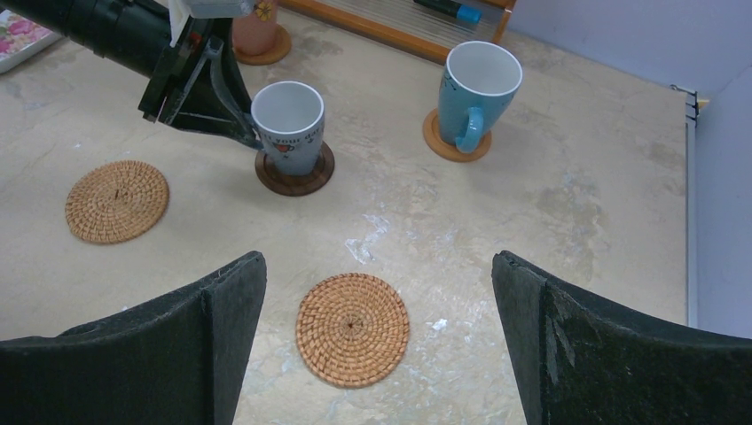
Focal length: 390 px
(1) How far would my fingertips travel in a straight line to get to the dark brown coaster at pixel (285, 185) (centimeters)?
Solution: 30.0
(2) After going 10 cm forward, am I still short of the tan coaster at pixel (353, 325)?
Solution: No
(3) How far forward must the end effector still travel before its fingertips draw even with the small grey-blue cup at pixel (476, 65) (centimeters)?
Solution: 32.2
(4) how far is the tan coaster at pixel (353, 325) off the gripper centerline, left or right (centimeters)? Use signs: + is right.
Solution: -2.7
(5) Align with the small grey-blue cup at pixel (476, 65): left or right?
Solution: right
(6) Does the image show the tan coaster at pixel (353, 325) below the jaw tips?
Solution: Yes
